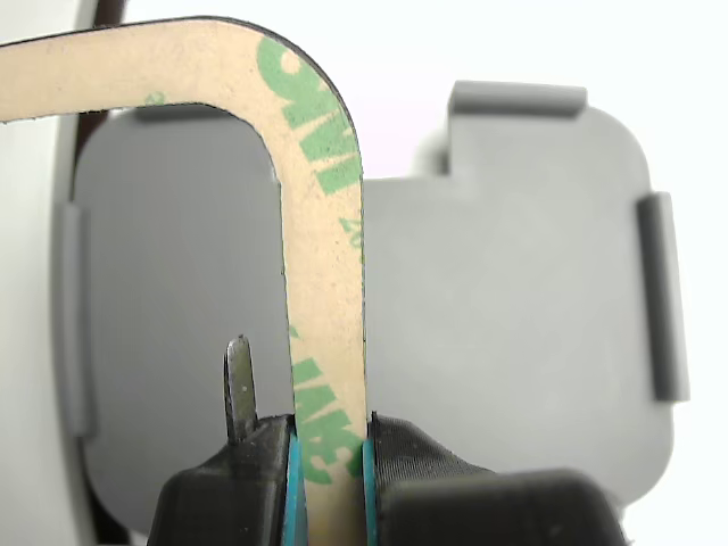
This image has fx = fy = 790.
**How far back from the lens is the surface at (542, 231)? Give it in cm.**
31.1 cm.

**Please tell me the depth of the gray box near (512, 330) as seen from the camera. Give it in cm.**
30.8 cm.

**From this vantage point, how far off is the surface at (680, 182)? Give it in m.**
0.368 m.

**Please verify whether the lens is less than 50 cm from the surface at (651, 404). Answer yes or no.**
Yes.

